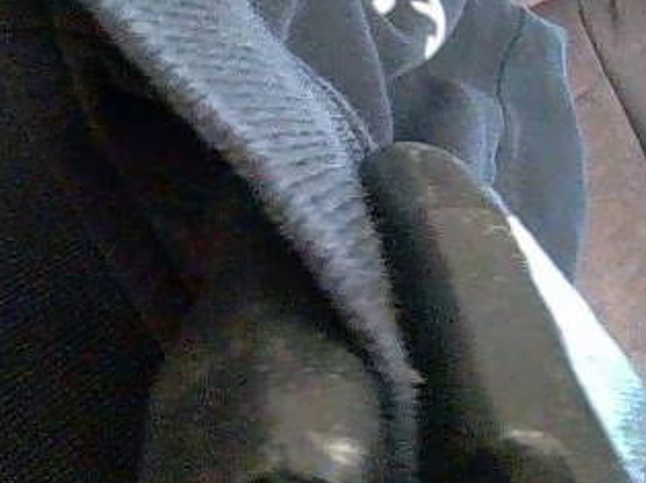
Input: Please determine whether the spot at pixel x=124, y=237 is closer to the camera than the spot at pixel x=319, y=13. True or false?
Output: True.
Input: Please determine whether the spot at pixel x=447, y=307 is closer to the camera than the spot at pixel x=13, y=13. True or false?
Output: True.
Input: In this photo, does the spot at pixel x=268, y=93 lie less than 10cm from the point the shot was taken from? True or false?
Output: True.
